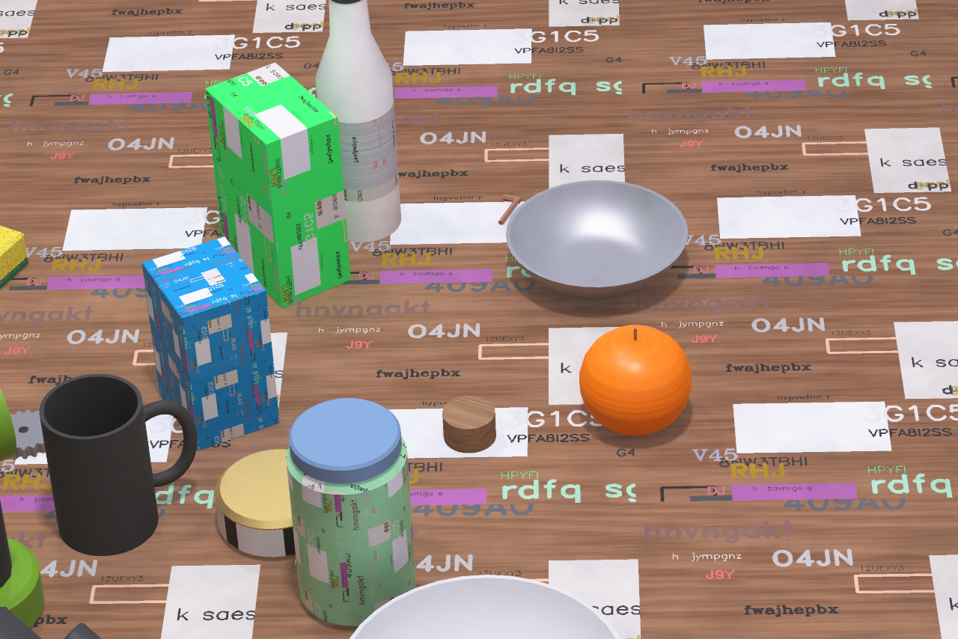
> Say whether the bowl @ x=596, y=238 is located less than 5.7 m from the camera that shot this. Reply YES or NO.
YES.
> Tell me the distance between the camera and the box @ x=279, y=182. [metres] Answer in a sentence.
The box @ x=279, y=182 sits about 2.21 m away.
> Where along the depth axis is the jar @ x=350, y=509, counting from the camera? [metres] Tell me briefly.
Maybe 1.92 m.
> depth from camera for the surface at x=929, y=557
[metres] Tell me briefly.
2.02 m, roughly.
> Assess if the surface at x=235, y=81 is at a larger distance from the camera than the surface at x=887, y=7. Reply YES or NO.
NO.
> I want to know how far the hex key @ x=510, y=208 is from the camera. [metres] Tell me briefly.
Roughly 2.36 m from the viewpoint.
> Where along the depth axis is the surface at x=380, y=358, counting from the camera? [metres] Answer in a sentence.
The surface at x=380, y=358 sits about 2.22 m away.
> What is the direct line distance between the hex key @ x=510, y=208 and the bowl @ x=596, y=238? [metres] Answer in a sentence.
That's roughly 0.08 m.
